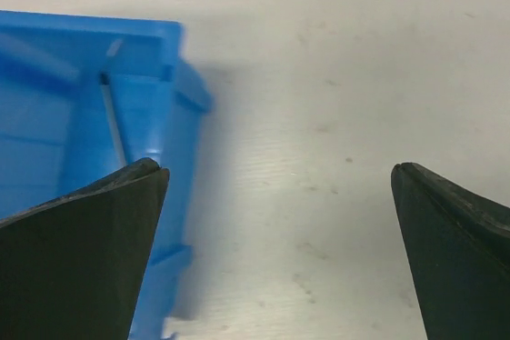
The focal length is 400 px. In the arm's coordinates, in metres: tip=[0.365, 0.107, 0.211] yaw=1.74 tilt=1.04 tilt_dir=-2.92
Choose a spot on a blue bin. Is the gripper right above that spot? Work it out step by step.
Blue bin: at (85, 98)
Where the gripper would land: (299, 180)
Gap right in the picture ~ -0.206 m
Gap up in the picture ~ 0.078 m
Picture right, in the arm's axes = (cos(yaw), sin(yaw)) = (cos(1.74), sin(1.74)) = (-0.168, 0.986)
Picture up, in the arm's axes = (-sin(yaw), cos(yaw)) = (-0.986, -0.168)
Move = gap right * picture right + gap up * picture up = -0.206 * (-0.168, 0.986) + 0.078 * (-0.986, -0.168) = (-0.042, -0.216) m
New position = tip + move = (0.365, 0.107) + (-0.042, -0.216) = (0.323, -0.109) m
Length of the move = sqrt((-0.042)**2 + (-0.216)**2) = 0.220 m
Lined up (within 0.02 m)? 0.220 >= 0.02, so no
